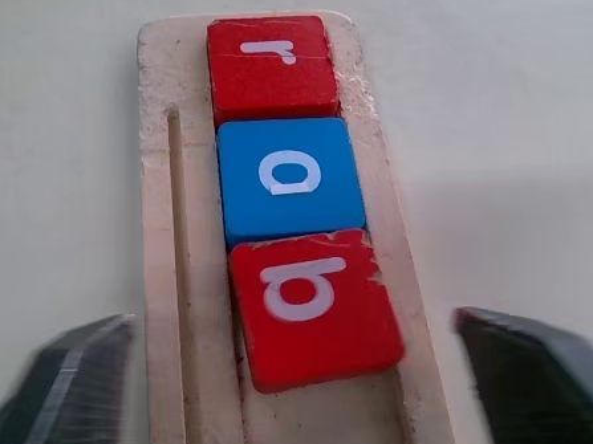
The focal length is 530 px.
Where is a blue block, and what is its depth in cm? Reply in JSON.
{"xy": [288, 175], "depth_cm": 12.2}
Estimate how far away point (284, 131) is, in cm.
12.7
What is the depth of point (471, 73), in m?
0.150
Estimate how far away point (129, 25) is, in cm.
14.9
